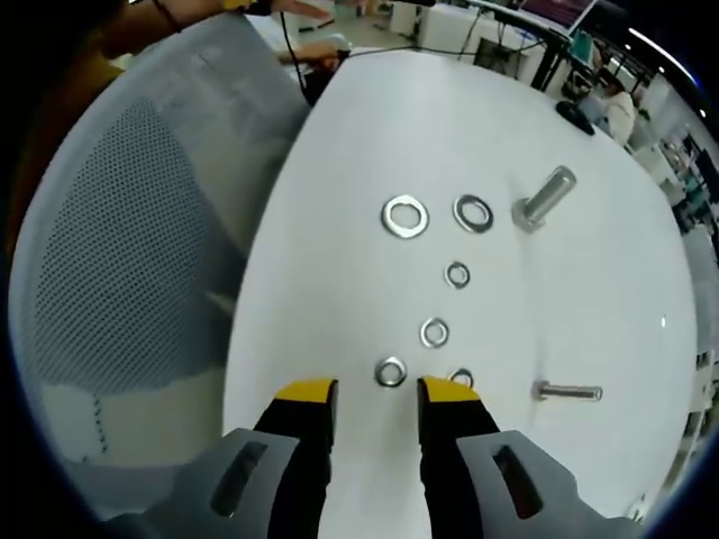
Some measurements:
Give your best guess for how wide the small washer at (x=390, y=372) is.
1.9 centimeters
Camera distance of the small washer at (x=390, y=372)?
13.5 centimeters
